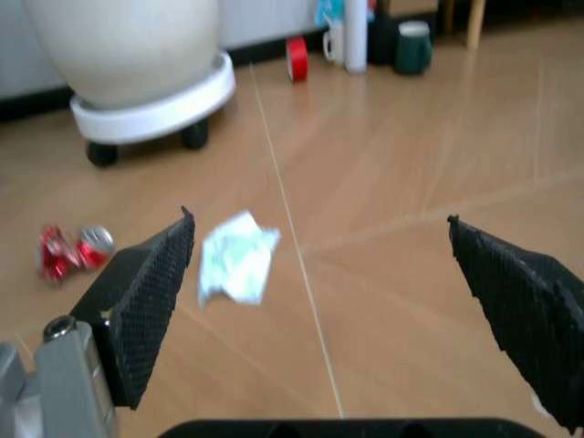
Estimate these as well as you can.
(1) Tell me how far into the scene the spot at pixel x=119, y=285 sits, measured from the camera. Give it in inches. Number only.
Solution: 3.2
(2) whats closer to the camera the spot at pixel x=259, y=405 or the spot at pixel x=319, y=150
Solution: spot at pixel x=259, y=405
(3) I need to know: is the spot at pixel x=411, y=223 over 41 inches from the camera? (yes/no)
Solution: No
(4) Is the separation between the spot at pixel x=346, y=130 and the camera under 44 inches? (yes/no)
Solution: Yes
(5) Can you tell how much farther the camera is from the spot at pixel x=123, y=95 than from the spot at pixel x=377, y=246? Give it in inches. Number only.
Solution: 6.4
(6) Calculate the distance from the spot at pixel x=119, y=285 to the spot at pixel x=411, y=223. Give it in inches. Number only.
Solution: 18.1
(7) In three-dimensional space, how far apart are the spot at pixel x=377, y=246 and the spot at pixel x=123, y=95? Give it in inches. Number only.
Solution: 21.9
